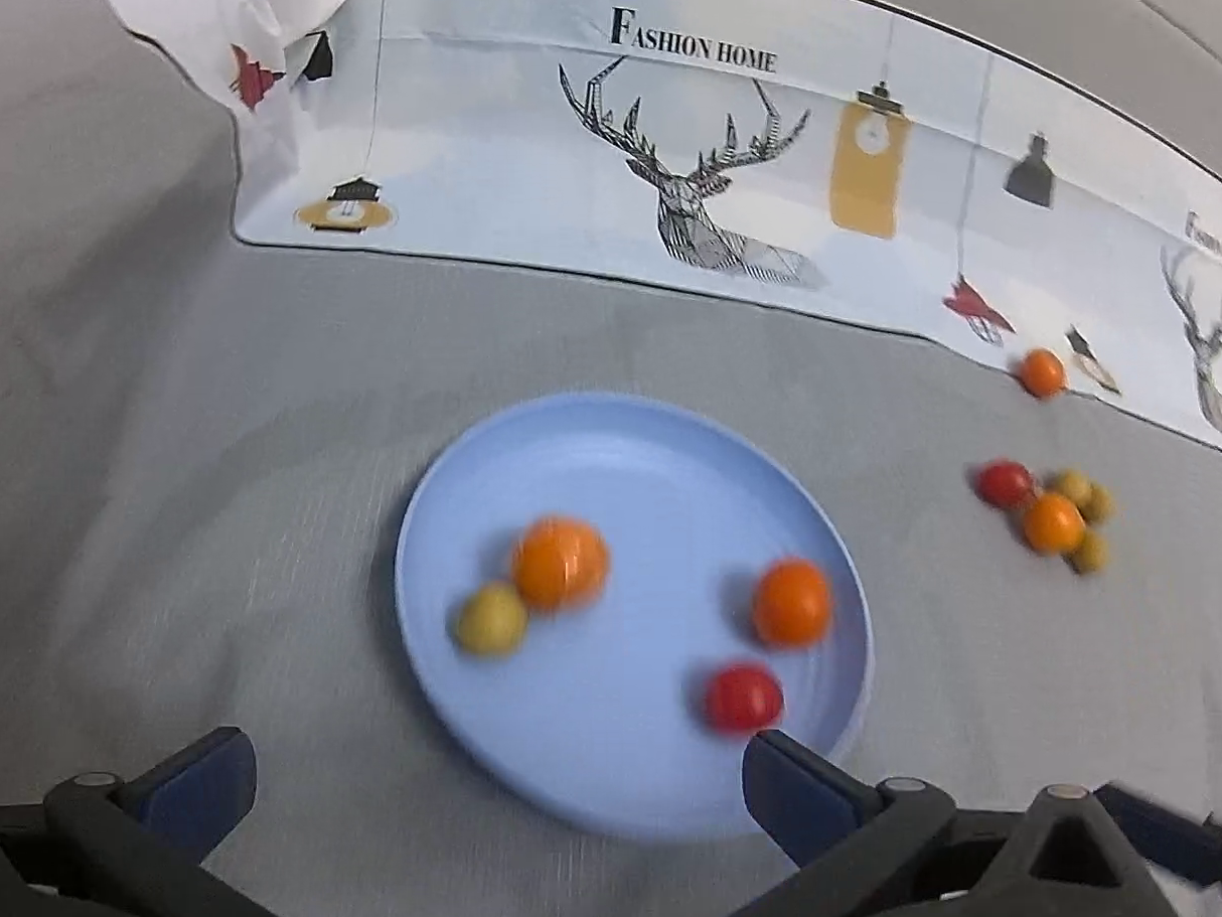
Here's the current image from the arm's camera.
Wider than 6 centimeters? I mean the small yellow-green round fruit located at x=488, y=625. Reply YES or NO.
NO

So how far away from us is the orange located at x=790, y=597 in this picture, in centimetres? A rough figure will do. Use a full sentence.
Measured from the camera, the orange located at x=790, y=597 is 28 centimeters away.

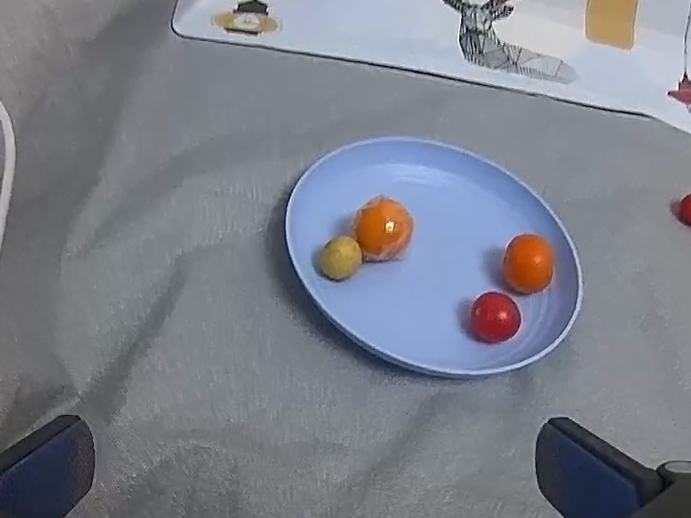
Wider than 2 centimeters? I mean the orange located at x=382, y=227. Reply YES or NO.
YES

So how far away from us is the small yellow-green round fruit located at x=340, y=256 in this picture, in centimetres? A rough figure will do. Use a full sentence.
Measured from the camera, the small yellow-green round fruit located at x=340, y=256 is 41 centimeters away.

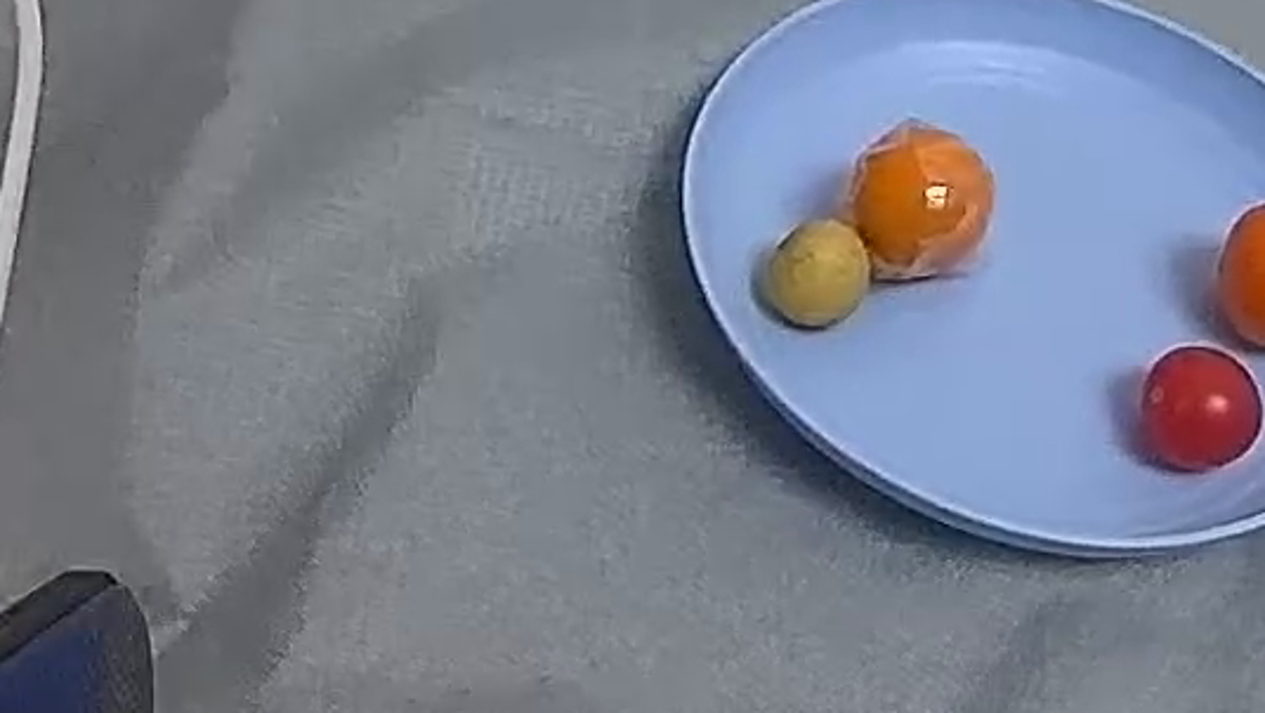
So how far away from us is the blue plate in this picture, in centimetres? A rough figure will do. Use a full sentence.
Measured from the camera, the blue plate is 43 centimeters away.

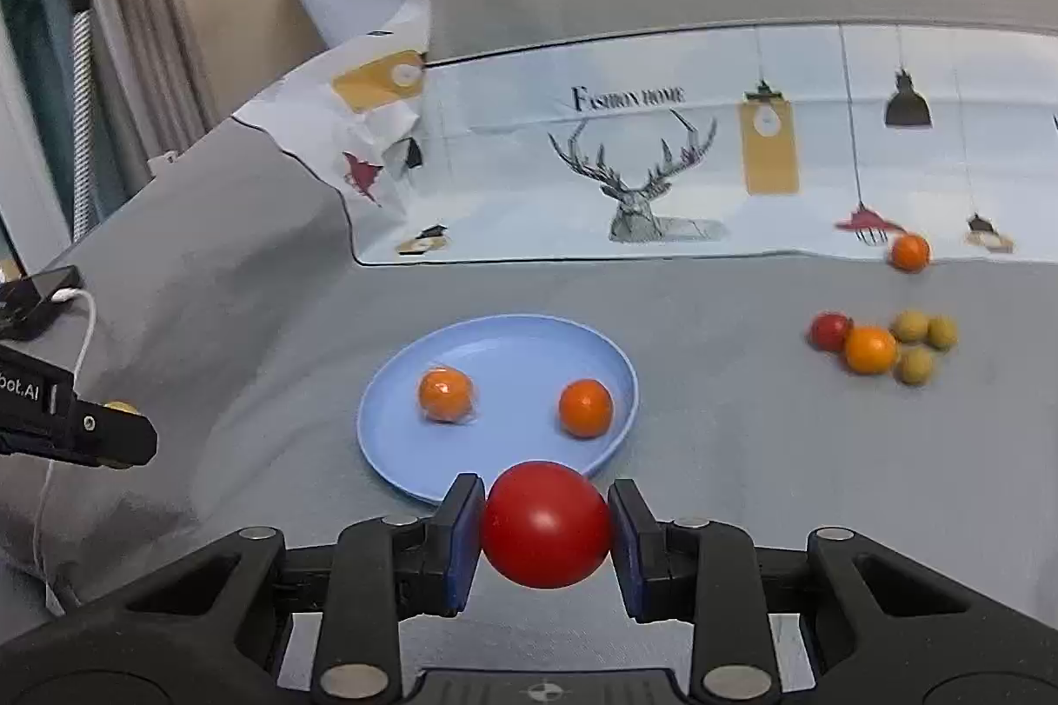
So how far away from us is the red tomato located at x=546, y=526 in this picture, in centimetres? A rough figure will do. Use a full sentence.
Measured from the camera, the red tomato located at x=546, y=526 is 12 centimeters away.

